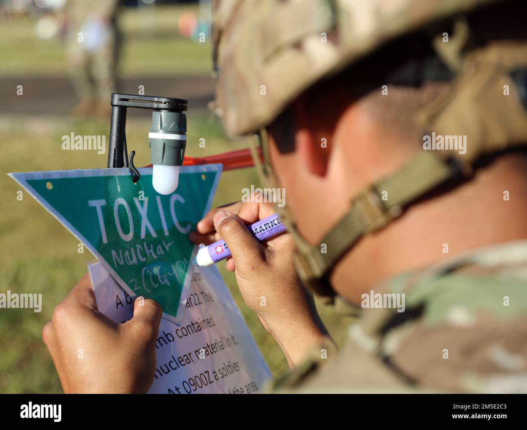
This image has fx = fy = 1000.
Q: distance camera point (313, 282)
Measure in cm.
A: ~100.8 cm
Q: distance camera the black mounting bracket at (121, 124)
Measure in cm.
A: ~118.8 cm
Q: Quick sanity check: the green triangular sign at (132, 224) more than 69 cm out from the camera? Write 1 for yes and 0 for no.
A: 1
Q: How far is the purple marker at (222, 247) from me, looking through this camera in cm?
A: ~122.1 cm
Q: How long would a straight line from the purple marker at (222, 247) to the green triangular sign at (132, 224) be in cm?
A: ~12.1 cm
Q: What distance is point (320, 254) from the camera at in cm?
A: ~97.8 cm
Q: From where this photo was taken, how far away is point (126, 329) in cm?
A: ~108.9 cm
